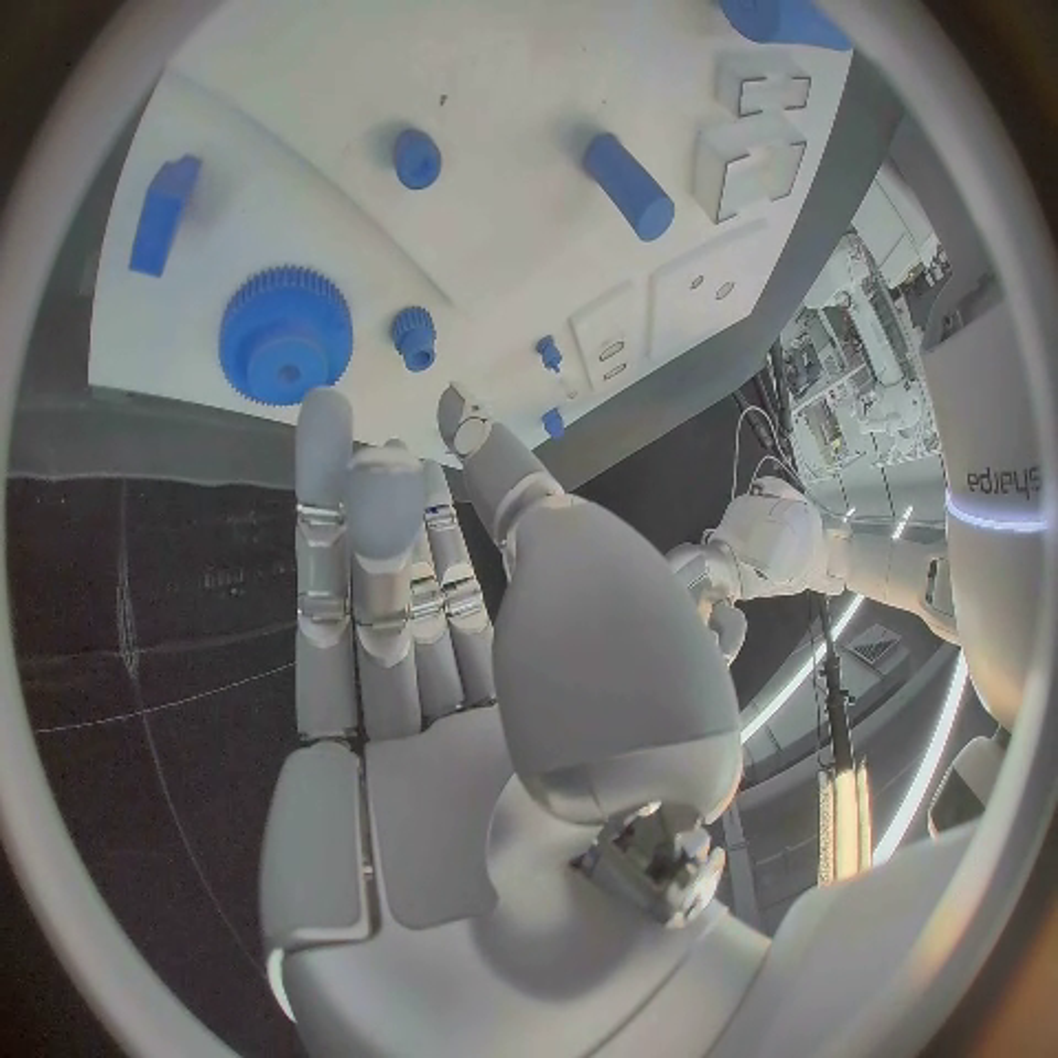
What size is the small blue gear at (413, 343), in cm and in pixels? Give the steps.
Actual span ~ 2.7 cm
Edges: (413, 307), (413, 371)
Span in the image = 371 - 307 = 64 px
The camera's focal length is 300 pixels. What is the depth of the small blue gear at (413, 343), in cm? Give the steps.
Depth = focal length * actual span / span in the image = 300 * 2.7 / 64 = 12.7 cm
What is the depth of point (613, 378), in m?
0.281
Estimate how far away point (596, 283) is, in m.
0.165
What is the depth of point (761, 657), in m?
1.005
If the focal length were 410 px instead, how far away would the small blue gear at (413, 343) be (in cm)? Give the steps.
Depth = focal length * actual span / span in the image = 410 * 2.7 / 64 = 17.3 cm
